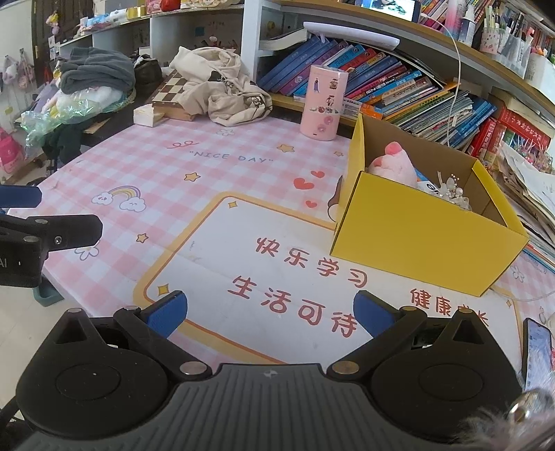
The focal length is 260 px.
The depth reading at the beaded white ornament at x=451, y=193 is 29.1cm.
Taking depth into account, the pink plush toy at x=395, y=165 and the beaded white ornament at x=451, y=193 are 11.0cm apart.
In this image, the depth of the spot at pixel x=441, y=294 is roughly 27.2cm.
